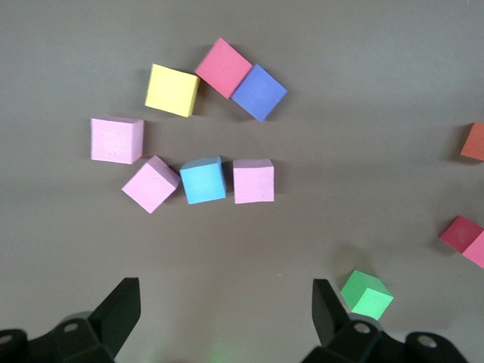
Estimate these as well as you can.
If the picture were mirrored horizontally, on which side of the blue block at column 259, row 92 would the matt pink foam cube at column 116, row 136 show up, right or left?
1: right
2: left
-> 1
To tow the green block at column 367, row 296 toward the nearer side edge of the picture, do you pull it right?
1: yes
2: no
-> 1
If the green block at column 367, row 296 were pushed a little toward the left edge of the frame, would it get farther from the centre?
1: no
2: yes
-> 1
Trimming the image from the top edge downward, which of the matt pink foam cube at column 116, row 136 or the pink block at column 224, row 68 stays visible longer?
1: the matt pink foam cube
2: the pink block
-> 1
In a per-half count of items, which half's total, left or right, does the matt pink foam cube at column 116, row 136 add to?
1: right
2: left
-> 2
